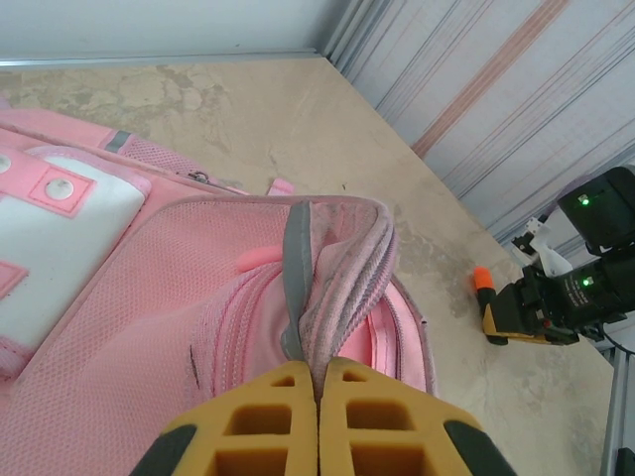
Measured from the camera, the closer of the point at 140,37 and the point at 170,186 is the point at 170,186.
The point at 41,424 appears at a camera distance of 6.7in.
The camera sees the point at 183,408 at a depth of 7.4in.
